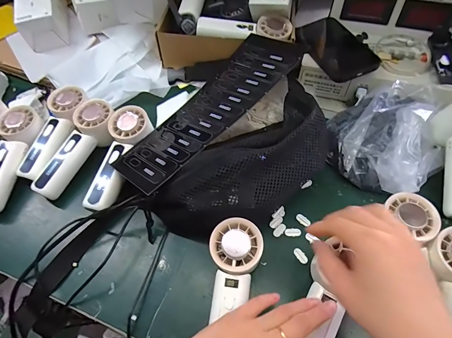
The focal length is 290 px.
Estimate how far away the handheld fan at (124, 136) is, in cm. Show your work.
Opposite edges: (140, 107), (86, 208)
Physical size ~ 16.1 cm
Size in the image = sqrt((140 - 86)**2 + (208 - 107)**2) = 115 px
Distance from the camera = focal length * physical size / size in the image = 290 * 16.1 / 115 = 40.6 cm
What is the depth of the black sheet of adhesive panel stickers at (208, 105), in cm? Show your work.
Opposite edges: (129, 182), (282, 42)
Physical size ~ 29.7 cm
Size in the image = sqrt((282 - 129)**2 + (182 - 42)**2) = 207 px
Distance from the camera = focal length * physical size / size in the image = 290 * 29.7 / 207 = 41.6 cm
